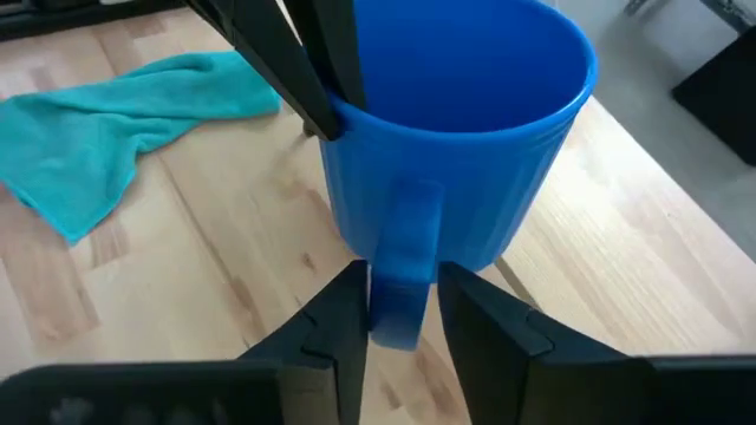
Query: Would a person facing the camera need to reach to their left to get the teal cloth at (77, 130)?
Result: No.
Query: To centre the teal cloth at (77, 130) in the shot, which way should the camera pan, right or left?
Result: Left.
